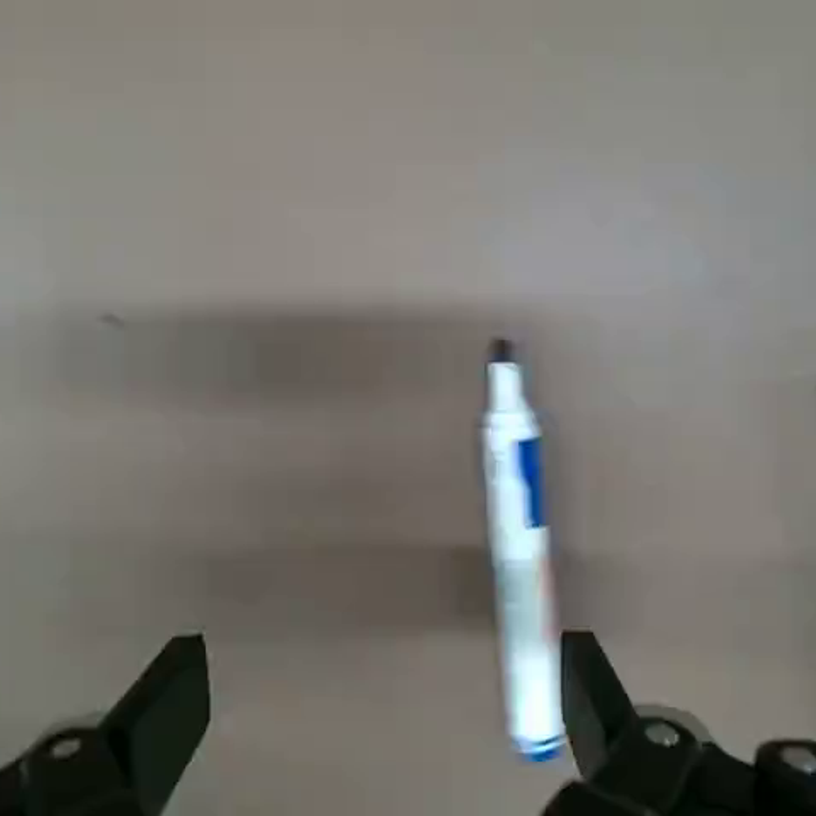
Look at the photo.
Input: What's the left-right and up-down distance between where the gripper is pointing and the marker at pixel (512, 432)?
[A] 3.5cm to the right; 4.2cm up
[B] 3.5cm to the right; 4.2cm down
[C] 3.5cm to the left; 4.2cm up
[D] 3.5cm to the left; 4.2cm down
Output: A
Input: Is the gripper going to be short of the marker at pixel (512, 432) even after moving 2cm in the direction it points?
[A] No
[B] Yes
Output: B
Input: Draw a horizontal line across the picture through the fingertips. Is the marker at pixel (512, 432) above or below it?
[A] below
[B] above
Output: B
